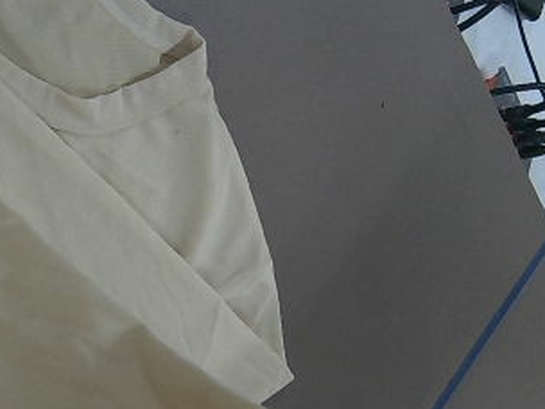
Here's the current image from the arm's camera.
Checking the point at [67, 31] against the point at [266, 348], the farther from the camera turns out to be the point at [266, 348].
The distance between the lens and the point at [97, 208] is 38.9 cm.
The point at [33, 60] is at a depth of 35.9 cm.
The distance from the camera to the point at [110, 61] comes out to 38.5 cm.
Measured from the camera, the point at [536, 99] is 73.7 cm away.
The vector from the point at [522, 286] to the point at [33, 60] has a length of 43.3 cm.
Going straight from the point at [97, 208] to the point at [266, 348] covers 13.6 cm.
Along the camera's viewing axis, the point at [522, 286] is 65.0 cm out.
